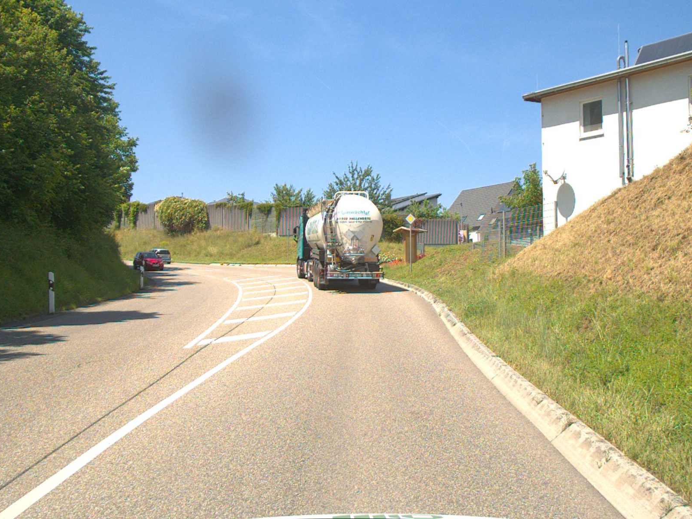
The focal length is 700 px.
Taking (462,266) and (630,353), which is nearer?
(630,353)

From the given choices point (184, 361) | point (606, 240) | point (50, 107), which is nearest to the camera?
point (184, 361)

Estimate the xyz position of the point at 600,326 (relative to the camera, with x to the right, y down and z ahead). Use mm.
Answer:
(3502, 880, 9573)

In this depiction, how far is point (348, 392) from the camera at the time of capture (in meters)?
8.26

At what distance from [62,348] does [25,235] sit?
11.5 meters

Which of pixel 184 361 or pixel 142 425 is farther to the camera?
pixel 184 361

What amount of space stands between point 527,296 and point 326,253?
14.0 m

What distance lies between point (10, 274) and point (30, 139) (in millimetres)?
7407

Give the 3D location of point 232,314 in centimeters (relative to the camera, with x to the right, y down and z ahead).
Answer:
(-305, 142, 1880)

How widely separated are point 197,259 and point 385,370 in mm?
70842

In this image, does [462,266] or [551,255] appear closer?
[551,255]

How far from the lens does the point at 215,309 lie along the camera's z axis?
20.6 meters

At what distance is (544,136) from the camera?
25.6 meters

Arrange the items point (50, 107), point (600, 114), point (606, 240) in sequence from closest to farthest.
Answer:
1. point (606, 240)
2. point (600, 114)
3. point (50, 107)

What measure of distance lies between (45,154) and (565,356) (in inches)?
892

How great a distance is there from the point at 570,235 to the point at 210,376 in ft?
33.9

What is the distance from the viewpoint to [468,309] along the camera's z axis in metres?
15.2

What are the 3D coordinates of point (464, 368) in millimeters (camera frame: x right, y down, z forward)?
(1715, 1500, 10094)

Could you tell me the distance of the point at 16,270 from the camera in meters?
21.0

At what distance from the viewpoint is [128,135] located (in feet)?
188

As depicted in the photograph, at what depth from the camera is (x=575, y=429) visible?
19.5 ft

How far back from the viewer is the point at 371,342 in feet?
42.5

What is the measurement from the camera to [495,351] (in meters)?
10.4
